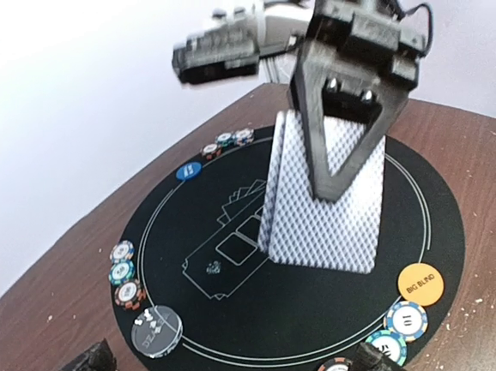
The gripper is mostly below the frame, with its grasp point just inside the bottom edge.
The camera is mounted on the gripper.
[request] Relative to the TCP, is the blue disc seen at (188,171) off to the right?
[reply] nope
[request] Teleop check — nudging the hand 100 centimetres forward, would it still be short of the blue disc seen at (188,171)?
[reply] nope
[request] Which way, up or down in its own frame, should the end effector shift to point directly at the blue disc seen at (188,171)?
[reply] down
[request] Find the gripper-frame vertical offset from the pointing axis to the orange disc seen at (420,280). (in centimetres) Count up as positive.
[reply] -7.0
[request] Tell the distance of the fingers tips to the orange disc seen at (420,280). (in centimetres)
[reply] 23.6
